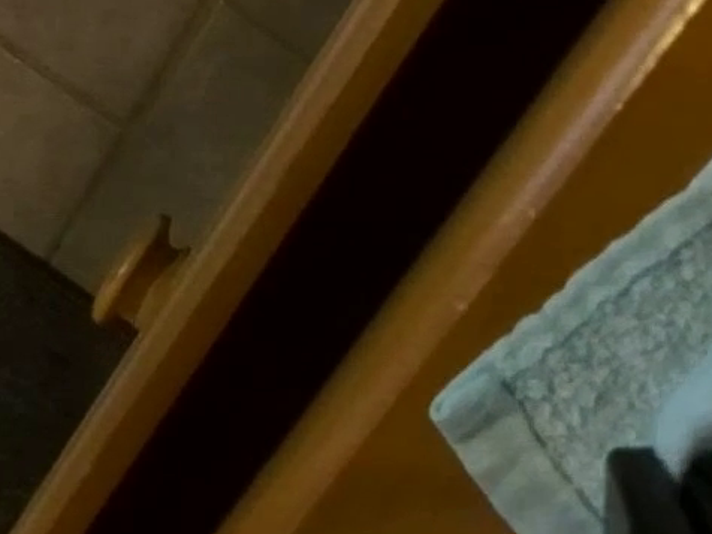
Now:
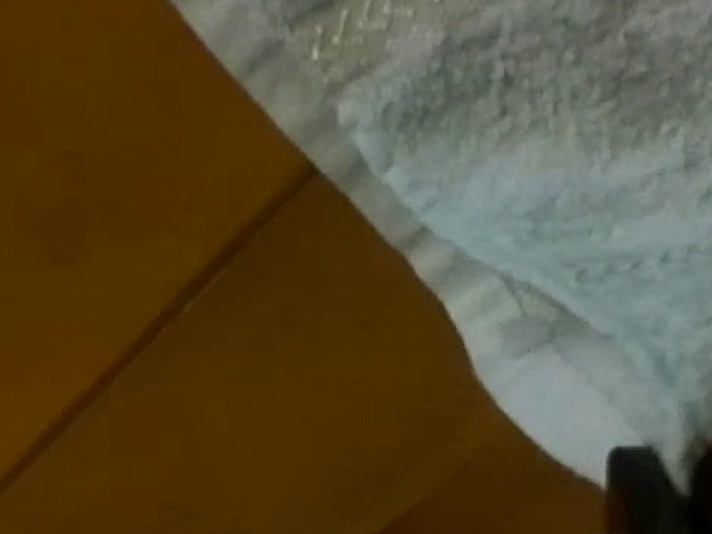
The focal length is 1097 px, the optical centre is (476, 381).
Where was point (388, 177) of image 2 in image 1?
out of view
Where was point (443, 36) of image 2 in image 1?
out of view
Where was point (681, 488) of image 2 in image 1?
on the gripper
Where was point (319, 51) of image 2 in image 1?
out of view
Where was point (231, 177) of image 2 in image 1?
out of view
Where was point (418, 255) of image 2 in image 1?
out of view
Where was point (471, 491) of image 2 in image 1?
out of view
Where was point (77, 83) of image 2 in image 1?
out of view
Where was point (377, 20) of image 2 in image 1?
out of view
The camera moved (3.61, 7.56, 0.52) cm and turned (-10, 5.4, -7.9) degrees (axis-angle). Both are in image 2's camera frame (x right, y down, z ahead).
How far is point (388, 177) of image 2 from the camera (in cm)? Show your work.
In image 1: out of view, so can't triangulate
Estimated depth ~ 21.2 cm
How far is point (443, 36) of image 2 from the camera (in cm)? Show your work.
In image 1: out of view, so can't triangulate
Estimated depth ~ 20.3 cm
